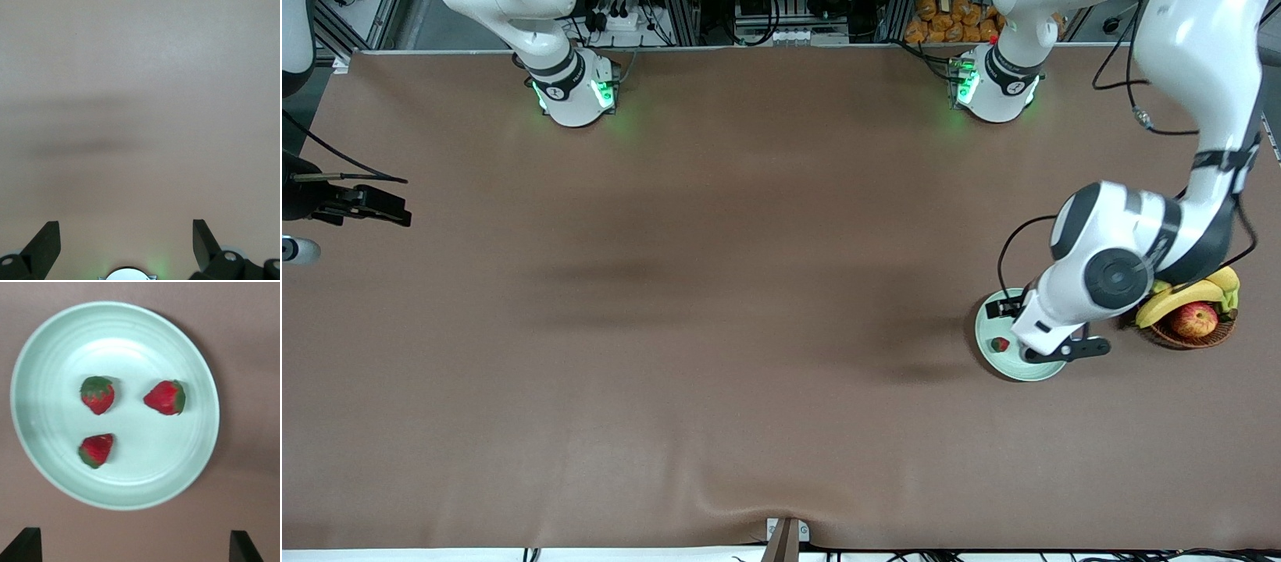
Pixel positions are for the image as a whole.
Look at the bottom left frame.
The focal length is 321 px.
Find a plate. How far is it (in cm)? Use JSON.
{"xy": [46, 350], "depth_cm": 29.9}
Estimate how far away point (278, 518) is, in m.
0.328
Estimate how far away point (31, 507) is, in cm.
37.8
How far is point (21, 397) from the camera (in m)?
0.311
